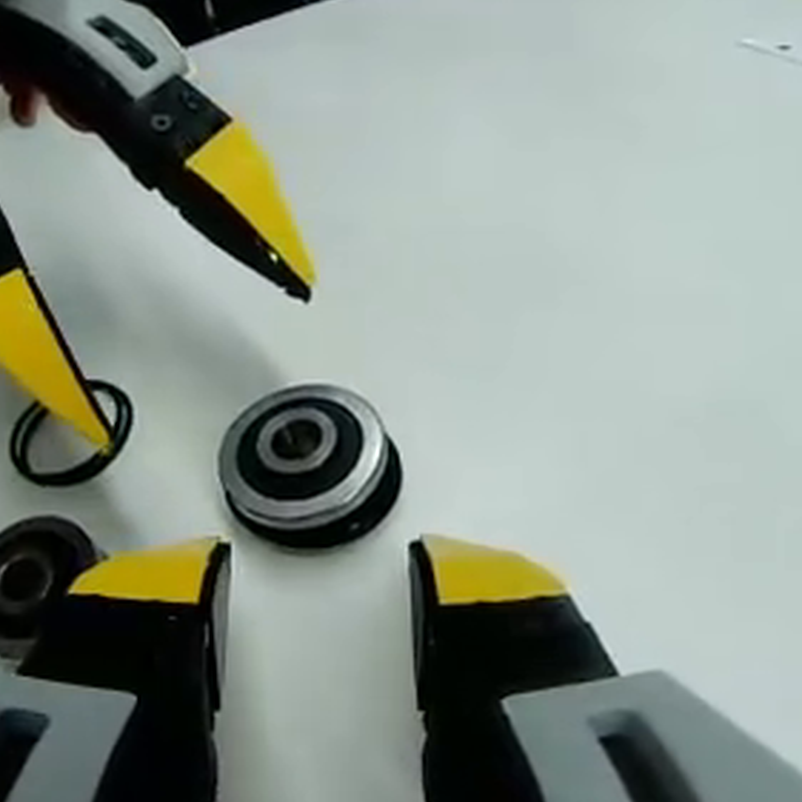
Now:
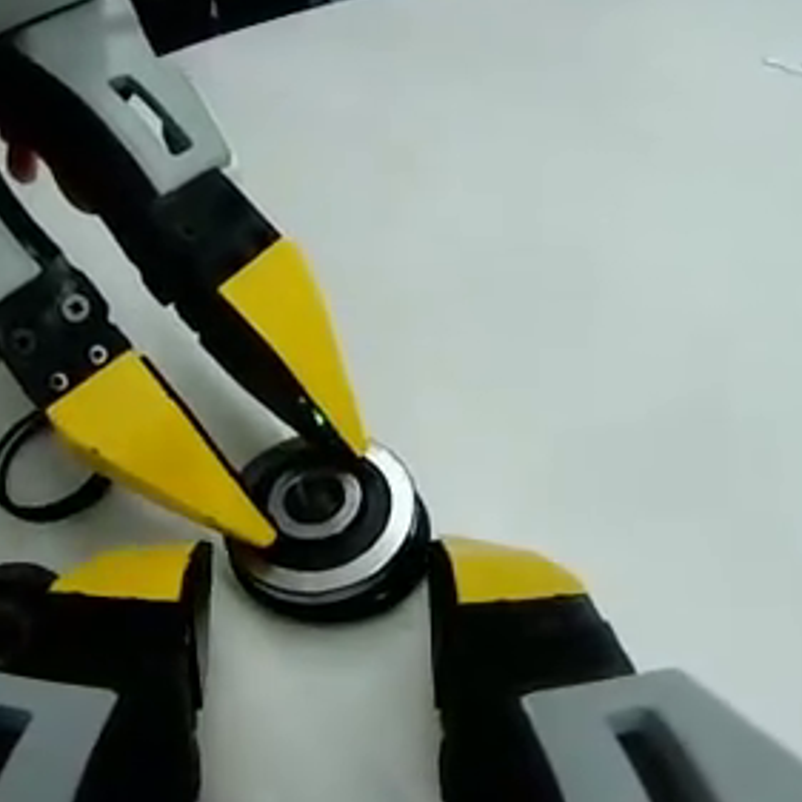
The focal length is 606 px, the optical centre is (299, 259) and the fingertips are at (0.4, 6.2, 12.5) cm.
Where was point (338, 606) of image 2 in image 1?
[315, 531]
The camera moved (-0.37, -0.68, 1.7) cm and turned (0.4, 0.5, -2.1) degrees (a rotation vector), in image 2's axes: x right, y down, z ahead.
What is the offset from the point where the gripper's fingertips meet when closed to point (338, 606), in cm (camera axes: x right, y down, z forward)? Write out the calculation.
Same point in image 1: (315, 531)
Lens distortion: too large to triangulate
Depth ≈ 10.8 cm
Right of the camera ≈ 0.8 cm
Down from the camera ≈ 7.0 cm
Offset = (right, down, depth) − fingertips = (0.8, 7.0, 10.8) − (0.4, 6.2, 12.5) = (0.4, 0.8, -1.7) cm
Would the fingertips close on that exact spot? yes
